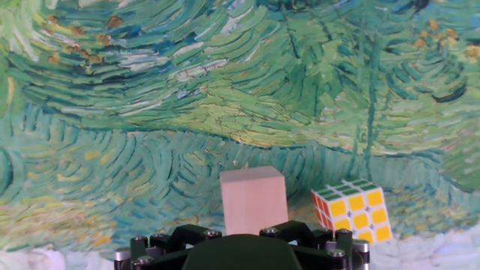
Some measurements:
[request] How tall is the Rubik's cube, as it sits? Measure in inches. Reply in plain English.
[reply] It stands 2.2 inches high.
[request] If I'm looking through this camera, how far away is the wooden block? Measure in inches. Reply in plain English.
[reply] 12.4 inches, roughly.
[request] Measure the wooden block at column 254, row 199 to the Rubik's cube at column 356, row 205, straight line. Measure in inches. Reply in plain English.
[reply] 3.9 inches or so.
